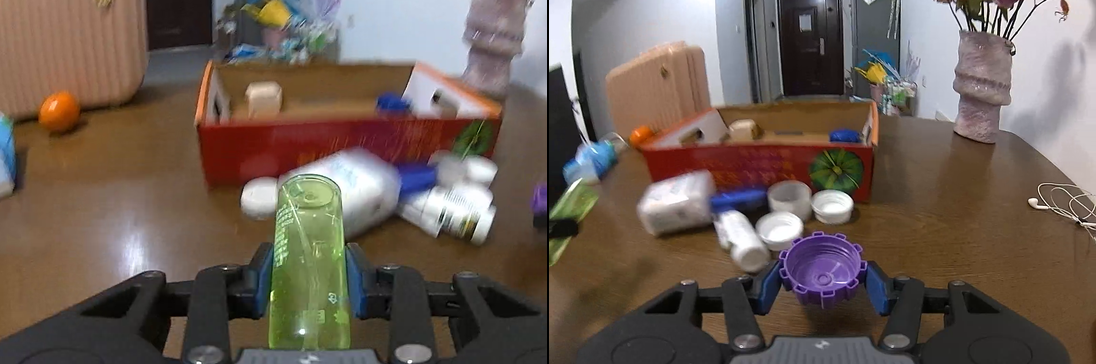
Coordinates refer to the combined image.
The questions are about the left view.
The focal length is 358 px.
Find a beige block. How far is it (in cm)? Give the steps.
Location: (264, 99)
Opposite edges: (246, 101), (282, 97)
Apparent size = √((282 - 246)² + (101 - 97)²) = 36 px
Real size ≈ 5.0 cm
Depth = focal length · real size / apparent size = 358 · 5.0 / 36 = 49.7 cm
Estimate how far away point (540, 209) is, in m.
0.253
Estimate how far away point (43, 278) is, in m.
0.209
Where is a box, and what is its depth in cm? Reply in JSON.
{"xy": [342, 141], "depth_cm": 33.2}
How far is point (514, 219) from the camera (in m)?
0.308
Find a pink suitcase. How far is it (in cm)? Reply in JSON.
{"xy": [60, 37], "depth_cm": 41.8}
